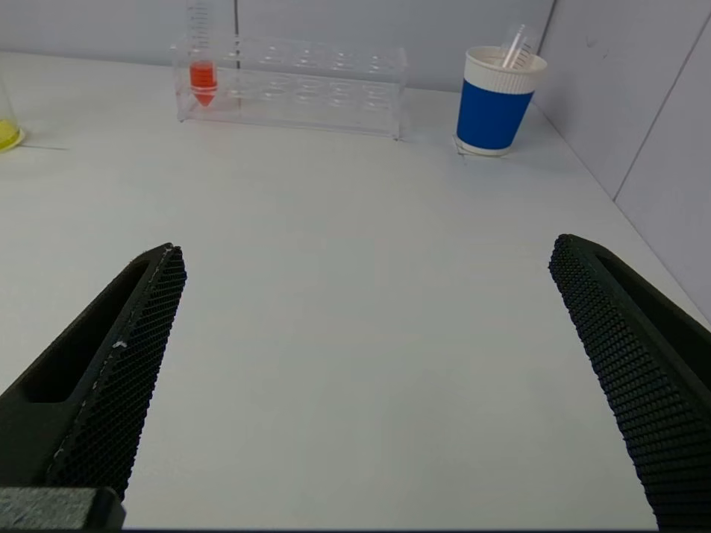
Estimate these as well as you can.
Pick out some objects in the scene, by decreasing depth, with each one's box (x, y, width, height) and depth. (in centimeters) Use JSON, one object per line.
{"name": "clear plastic tube rack", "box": [172, 35, 235, 103], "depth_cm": 61.8}
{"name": "clear plastic tube", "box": [187, 0, 30, 107], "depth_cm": 49.6}
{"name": "centrifuge tube with red liquid", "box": [190, 60, 27, 47], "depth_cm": 49.5}
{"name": "clear plastic tube", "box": [498, 24, 40, 46], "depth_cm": 47.7}
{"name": "blue and white paper cup", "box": [457, 46, 90, 110], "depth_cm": 45.9}

